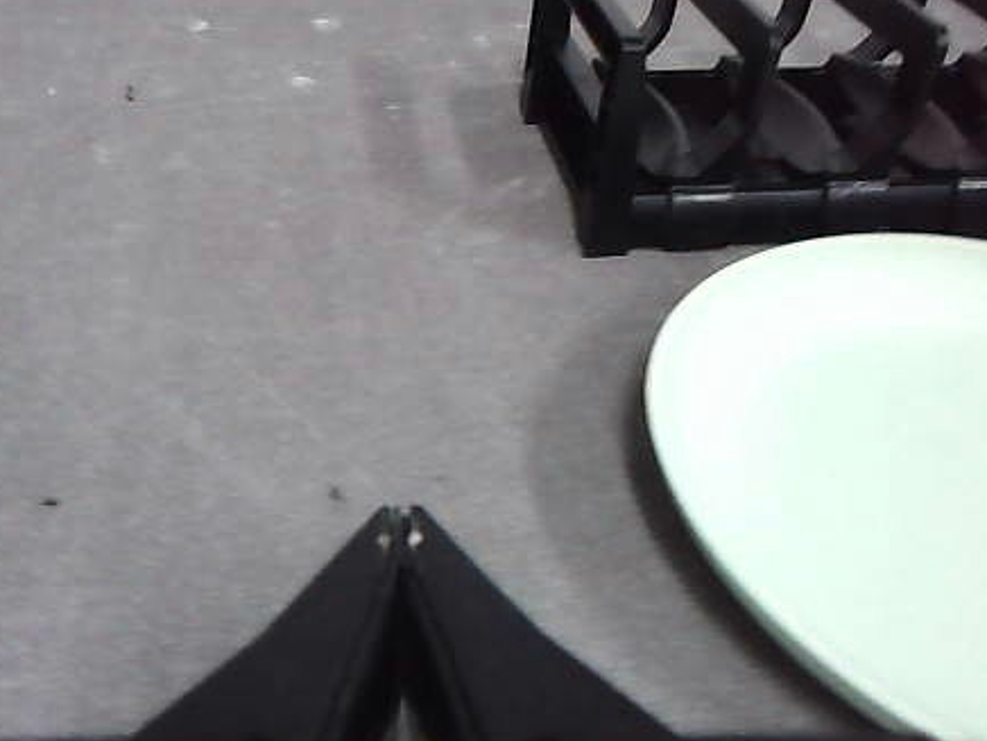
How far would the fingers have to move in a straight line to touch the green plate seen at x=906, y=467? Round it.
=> 20 cm.
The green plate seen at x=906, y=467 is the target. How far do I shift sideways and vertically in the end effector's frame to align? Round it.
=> Right 14 cm / down 6 cm.
